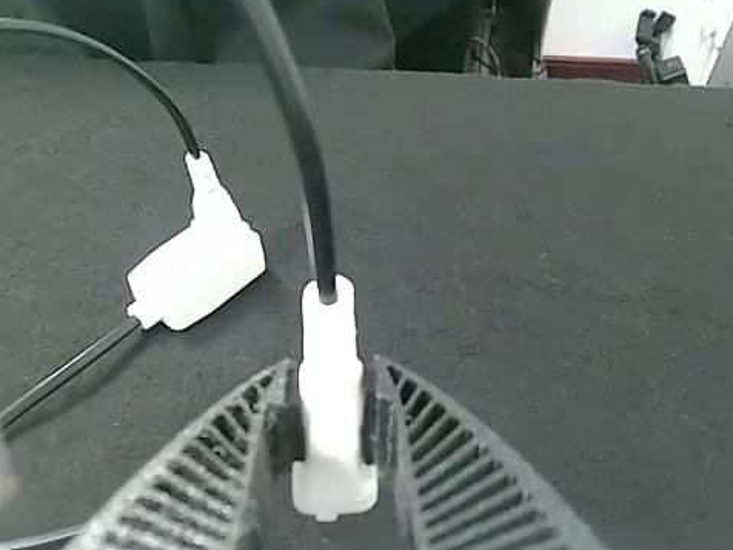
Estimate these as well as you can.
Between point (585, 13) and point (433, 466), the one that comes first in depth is point (433, 466).
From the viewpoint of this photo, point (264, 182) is 33.6 cm away.
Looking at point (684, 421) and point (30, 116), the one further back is point (30, 116).
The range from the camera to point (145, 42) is 46.7 cm.
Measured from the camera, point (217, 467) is 10.2 cm away.
